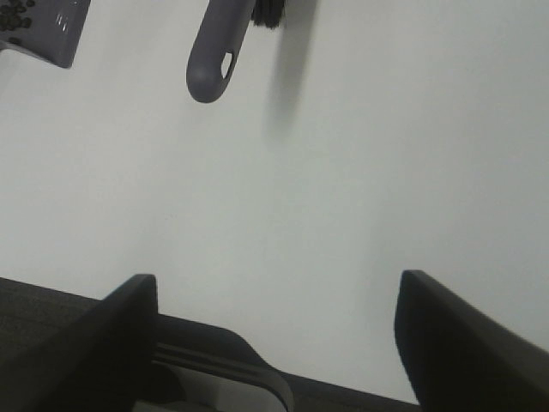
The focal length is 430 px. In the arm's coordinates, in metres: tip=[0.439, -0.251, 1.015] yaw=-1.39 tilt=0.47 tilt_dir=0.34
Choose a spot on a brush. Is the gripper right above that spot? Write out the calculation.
Brush: pixel (226, 21)
Going straight down, the gripper lands at: (290, 254)
Gap right in the image ~ -0.044 m
Gap up in the image ~ 0.166 m
Image right, in the arm's axes = (cos(yaw), sin(yaw)) = (cos(-1.39), sin(-1.39)) = (0.180, -0.984)
Image up, in the arm's axes = (-sin(yaw), cos(yaw)) = (0.984, 0.180)
Move = gap right * image right + gap up * image up = -0.044 * (0.180, -0.984) + 0.166 * (0.984, 0.180) = (0.155, 0.073) m
Target = tip + move = (0.439, -0.251) + (0.155, 0.073) = (0.594, -0.178) m
Distance to move = sqrt(0.155**2 + 0.073**2) = 0.171 m
Lined up (within 0.02 m)? 0.171 >= 0.02, so no
